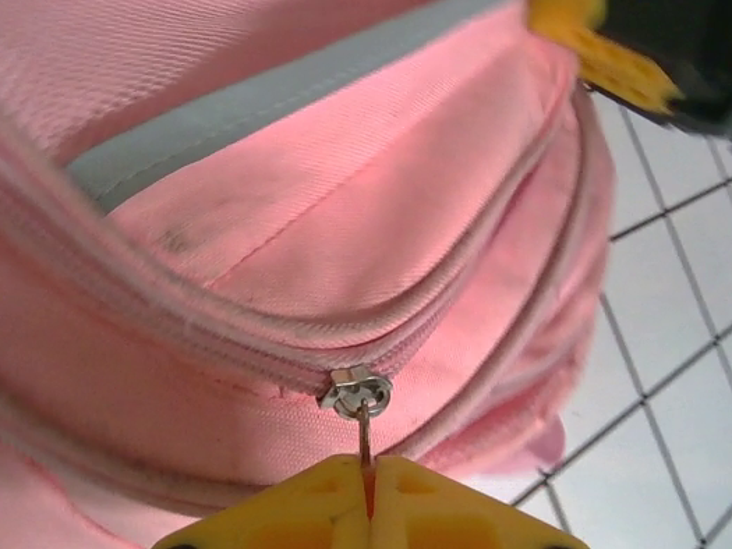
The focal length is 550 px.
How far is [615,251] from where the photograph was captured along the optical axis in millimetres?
364

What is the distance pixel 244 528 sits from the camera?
0.224 ft

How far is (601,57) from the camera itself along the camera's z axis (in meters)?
0.20

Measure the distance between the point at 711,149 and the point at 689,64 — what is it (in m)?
0.33

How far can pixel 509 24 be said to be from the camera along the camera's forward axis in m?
0.21

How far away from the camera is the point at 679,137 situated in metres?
0.43

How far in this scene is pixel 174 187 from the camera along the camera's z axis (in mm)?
148

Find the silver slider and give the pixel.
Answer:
(356, 393)

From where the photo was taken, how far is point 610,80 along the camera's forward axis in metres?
0.22

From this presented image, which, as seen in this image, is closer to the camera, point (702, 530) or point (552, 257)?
point (552, 257)

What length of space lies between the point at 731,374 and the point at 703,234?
10.6 cm

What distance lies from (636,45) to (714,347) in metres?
0.30

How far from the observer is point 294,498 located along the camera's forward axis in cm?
7.5

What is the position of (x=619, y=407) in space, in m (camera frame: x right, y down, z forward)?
(0.154, 0.081, 0.334)

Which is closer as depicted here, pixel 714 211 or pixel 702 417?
pixel 702 417

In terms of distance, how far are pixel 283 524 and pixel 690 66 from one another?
0.611ft

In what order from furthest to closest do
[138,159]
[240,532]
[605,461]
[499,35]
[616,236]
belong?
[616,236], [605,461], [499,35], [138,159], [240,532]

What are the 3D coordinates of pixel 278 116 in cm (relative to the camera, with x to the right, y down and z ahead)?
(-2.6, -4.6, 16.2)
